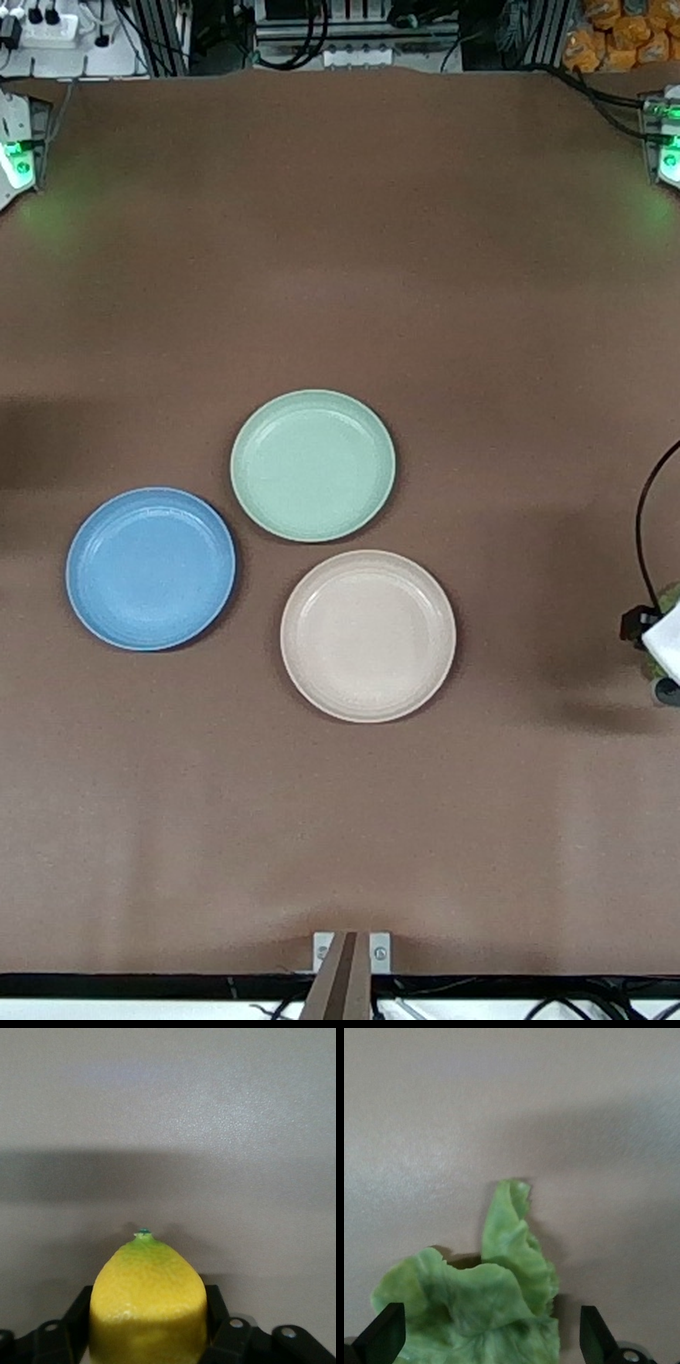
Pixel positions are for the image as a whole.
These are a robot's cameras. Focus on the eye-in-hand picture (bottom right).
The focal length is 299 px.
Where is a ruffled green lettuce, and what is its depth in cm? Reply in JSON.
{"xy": [495, 1288], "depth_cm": 13.7}
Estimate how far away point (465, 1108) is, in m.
0.14
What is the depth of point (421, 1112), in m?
0.15
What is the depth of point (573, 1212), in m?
0.15
